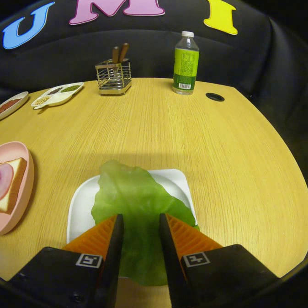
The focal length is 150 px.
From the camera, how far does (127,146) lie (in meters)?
0.237

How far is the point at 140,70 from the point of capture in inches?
20.69

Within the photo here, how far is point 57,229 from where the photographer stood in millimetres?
133

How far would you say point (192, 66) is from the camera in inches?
12.34

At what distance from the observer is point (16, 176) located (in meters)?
0.151

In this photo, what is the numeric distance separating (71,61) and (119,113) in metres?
0.455

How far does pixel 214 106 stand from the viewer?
34.9 centimetres

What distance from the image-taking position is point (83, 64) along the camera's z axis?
463 mm

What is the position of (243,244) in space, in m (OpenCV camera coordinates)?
(0.112, 0.123, 0.124)

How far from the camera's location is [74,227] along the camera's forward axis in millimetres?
139

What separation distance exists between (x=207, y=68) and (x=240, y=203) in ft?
2.089

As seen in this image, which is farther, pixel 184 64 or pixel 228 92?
pixel 228 92

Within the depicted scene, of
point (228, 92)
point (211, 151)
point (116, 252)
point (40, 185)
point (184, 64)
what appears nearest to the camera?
point (116, 252)

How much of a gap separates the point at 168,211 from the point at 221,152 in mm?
147

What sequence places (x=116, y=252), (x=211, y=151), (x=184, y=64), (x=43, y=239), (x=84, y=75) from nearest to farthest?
(x=116, y=252) < (x=43, y=239) < (x=211, y=151) < (x=184, y=64) < (x=84, y=75)

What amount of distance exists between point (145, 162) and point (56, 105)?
1.201 ft

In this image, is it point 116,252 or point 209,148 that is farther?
point 209,148

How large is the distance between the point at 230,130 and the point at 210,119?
0.052 metres

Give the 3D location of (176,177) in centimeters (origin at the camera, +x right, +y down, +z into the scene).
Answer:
(2.9, 3.4, 19.2)

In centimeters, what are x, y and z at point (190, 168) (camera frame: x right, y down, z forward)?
(5.2, 2.4, 20.8)

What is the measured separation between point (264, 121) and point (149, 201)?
388 millimetres

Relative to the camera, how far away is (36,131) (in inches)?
10.82

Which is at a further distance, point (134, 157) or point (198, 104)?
point (198, 104)
